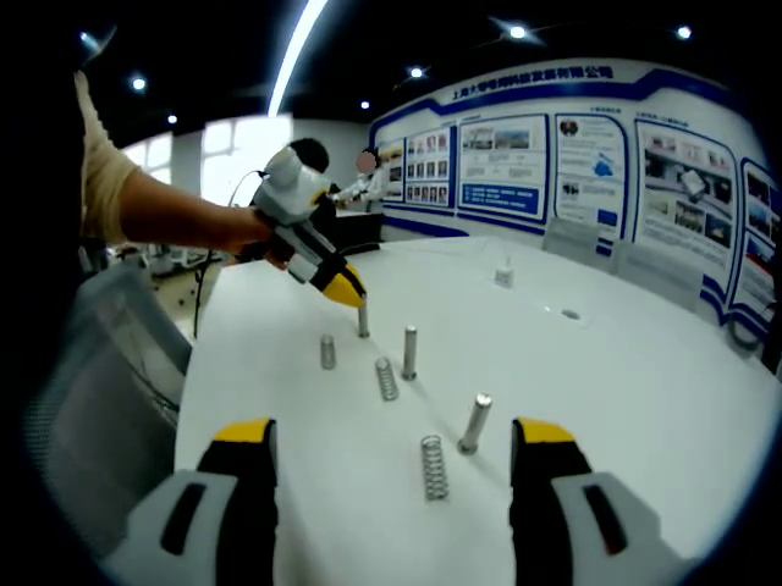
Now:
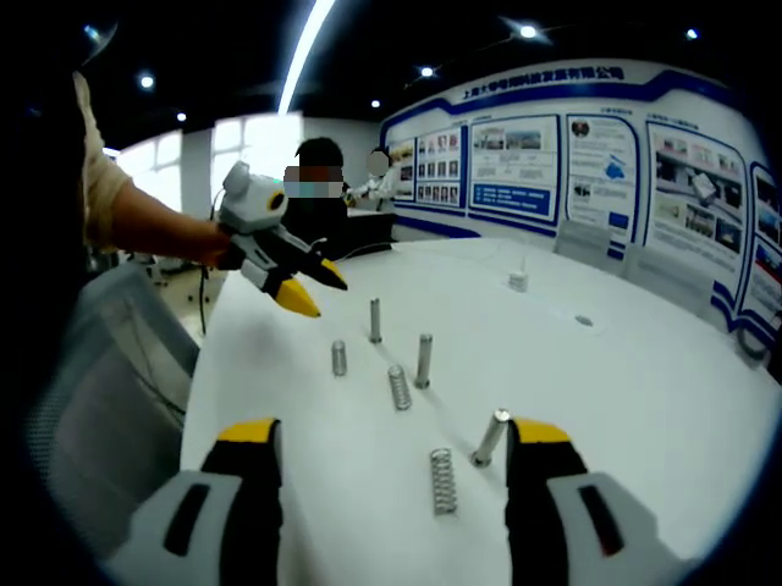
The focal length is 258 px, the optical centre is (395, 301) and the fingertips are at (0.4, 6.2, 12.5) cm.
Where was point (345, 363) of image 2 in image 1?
[333, 356]
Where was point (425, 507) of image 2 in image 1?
[417, 493]
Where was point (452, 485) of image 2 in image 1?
[443, 471]
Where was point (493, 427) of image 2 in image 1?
[476, 413]
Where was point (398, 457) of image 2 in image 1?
[387, 445]
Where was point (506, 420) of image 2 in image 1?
[489, 407]
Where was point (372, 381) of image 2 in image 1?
[360, 374]
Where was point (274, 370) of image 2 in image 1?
[265, 366]
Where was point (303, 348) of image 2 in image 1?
[293, 343]
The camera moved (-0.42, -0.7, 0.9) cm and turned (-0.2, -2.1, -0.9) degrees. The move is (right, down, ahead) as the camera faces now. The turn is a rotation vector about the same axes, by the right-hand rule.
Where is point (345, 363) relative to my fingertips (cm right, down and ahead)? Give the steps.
Match in image 1: (333, 356)
Lens distortion: small
With the camera's turn undone = (333, 356) rotated by (0.2, 2.1, 0.9) degrees = (342, 354)
Disparity in y = 354 - 363 = -9 px, too small to triangulate
Depth: about 27.5 cm
Right of the camera: about -5.5 cm
Down from the camera: about 6.8 cm
From the fingertips = (right, down, depth) - fingertips = (-5.5, 6.8, 27.5) - (0.4, 6.2, 12.5) = (-5.9, 0.6, 15.0) cm
Would the fingertips close on that exact spot? no
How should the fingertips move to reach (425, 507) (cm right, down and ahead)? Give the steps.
Match in image 1: (417, 493)
Lens distortion: too large to triangulate
Depth: about 13.2 cm
Right of the camera: about 2.1 cm
Down from the camera: about 13.9 cm
From the fingertips = (right, down, depth) - fingertips = (2.1, 13.9, 13.2) - (0.4, 6.2, 12.5) = (1.7, 7.7, 0.7) cm
Would the fingertips close on that exact spot? no
